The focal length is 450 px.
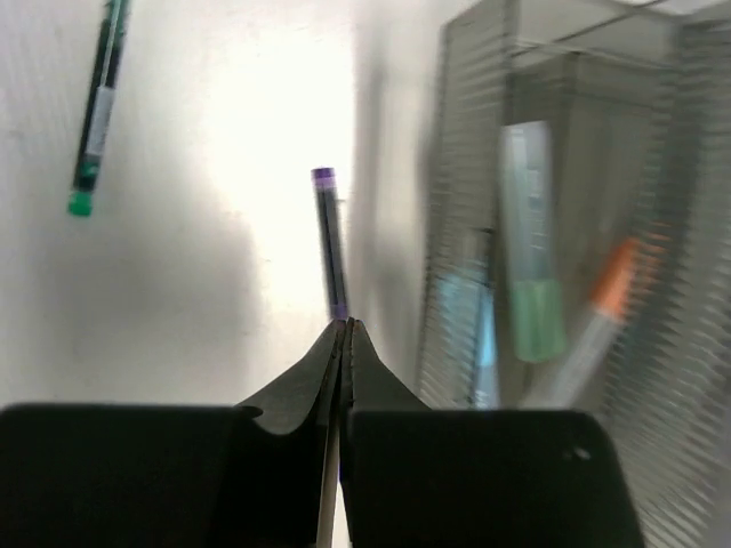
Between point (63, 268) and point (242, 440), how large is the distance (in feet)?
0.720

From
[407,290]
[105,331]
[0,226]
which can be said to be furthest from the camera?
[407,290]

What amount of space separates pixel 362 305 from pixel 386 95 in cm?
12.0

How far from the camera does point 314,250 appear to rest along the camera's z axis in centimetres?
25.2

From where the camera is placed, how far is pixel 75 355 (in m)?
0.222

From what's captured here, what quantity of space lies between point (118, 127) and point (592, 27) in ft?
0.916

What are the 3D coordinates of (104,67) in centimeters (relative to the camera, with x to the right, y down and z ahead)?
(-11.6, -9.5, 19.6)

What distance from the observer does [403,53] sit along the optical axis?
24.4cm

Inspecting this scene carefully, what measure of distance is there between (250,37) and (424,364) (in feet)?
0.625

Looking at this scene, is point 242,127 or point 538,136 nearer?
point 538,136

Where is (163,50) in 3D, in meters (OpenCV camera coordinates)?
(-0.094, -0.107, 0.207)

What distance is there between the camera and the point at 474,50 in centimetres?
17.4

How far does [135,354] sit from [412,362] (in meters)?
0.162

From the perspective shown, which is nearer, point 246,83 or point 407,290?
point 246,83

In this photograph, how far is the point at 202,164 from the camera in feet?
0.731

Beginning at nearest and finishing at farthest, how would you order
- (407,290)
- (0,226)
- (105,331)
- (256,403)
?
(256,403)
(0,226)
(105,331)
(407,290)

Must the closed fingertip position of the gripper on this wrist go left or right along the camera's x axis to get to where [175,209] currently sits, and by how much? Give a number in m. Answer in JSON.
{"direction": "left", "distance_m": 0.089}

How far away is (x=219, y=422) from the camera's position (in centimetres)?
3.4

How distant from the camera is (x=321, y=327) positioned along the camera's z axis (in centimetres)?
26.3

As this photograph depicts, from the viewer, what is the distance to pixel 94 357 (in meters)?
0.225

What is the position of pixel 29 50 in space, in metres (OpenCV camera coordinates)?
(-0.145, -0.099, 0.190)

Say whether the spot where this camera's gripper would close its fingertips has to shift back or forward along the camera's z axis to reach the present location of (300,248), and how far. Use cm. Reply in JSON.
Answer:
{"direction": "forward", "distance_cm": 9.9}

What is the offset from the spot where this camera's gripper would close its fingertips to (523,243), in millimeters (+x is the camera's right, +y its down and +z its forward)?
(80, -34, 60)

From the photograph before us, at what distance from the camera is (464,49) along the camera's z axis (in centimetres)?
18.2

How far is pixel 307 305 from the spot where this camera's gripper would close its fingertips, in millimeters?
111

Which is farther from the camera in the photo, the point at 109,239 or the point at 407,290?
the point at 407,290

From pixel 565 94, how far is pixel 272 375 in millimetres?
217
